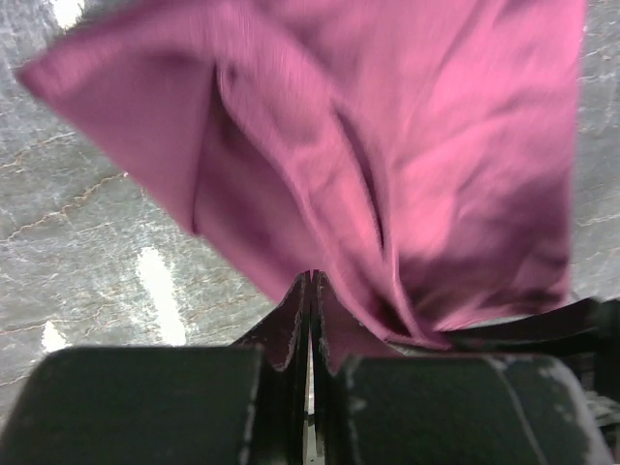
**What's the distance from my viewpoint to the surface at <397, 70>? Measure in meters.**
Approximately 0.140m.

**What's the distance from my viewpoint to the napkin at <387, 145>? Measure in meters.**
Approximately 0.159m.

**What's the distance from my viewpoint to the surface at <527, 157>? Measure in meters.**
Approximately 0.183m.

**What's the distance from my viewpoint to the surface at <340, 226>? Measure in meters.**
Approximately 0.178m.

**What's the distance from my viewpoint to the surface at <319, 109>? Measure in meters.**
Approximately 0.141m.

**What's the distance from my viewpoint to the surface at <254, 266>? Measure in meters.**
Approximately 0.182m.

